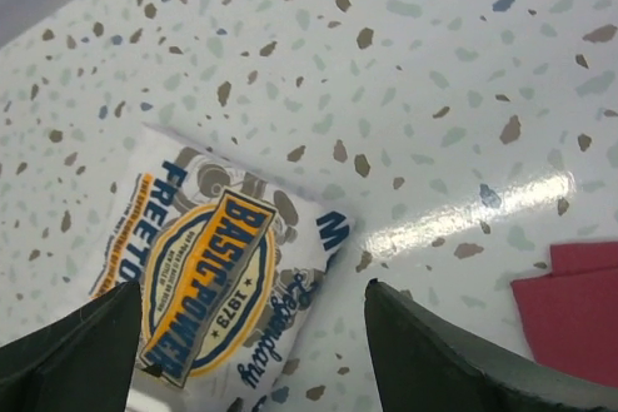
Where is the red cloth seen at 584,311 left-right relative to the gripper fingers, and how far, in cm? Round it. 22 cm to the right
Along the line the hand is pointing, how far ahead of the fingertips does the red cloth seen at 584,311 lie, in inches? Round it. Roughly 3 in
